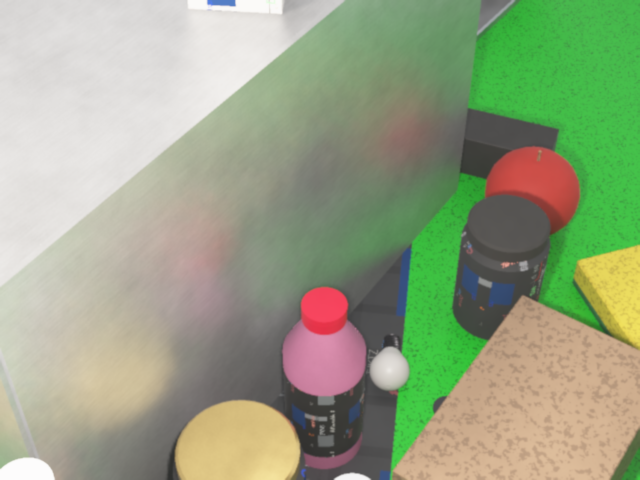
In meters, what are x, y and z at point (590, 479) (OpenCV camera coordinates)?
(0.175, 0.155, 0.674)

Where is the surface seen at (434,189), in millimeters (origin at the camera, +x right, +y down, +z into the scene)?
(101, -45, 922)

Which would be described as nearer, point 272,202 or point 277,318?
point 272,202

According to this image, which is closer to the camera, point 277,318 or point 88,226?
point 88,226

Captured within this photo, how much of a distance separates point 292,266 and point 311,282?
4.4 centimetres

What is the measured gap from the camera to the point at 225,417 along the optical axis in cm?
66.4

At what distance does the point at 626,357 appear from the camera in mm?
744

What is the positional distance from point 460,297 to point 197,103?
1.127ft

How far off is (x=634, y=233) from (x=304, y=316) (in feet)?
1.301

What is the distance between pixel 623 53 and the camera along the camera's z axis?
1.129 m

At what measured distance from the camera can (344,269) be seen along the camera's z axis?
82.0cm

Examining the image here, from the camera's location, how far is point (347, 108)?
27.77 inches

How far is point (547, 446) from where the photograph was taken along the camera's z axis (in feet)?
2.270

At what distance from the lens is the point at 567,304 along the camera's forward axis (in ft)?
2.882

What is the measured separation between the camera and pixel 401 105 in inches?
30.77

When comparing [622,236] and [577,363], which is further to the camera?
[622,236]

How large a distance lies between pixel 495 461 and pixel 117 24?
0.367 m
